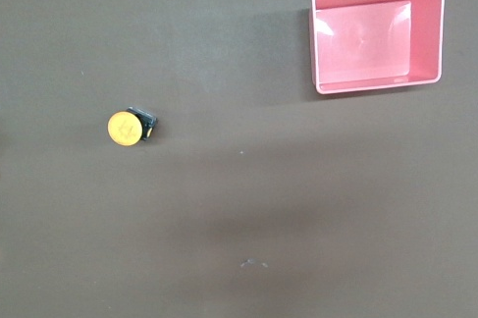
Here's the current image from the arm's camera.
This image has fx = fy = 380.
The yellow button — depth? 43.3 cm.
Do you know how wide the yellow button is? 3.8 cm.
